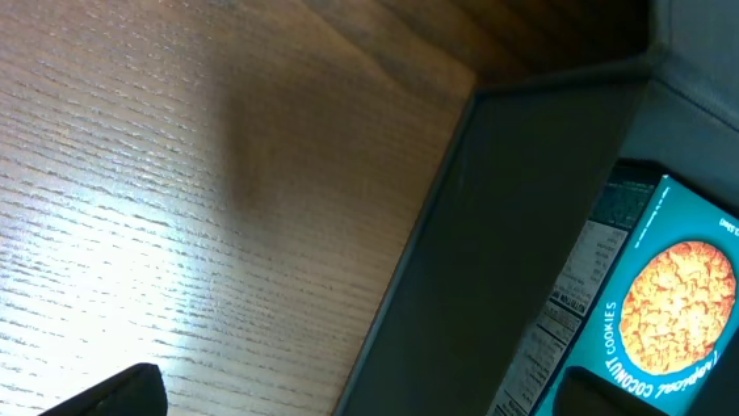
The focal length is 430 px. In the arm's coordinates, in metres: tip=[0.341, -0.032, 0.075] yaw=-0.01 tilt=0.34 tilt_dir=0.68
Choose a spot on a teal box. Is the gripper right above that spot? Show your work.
Teal box: at (672, 309)
Going straight down, the gripper lands at: (299, 268)
Offset right in the image ≈ 0.144 m
Offset up in the image ≈ -0.013 m
Image right, in the arm's axes = (cos(yaw), sin(yaw)) = (cos(-0.01), sin(-0.01)) = (1.000, -0.010)
Image up, in the arm's axes = (-sin(yaw), cos(yaw)) = (0.010, 1.000)
Move = offset right × image right + offset up × image up = 0.144 × (1.000, -0.010) + (-0.013) × (0.010, 1.000) = (0.144, -0.014) m
Goal = tip + move = (0.341, -0.032) + (0.144, -0.014) = (0.485, -0.046) m
Length of the move = √(0.144² + (-0.014)²) = 0.145 m
Lined up (within 0.02 m)? 0.145 ≥ 0.02, so no
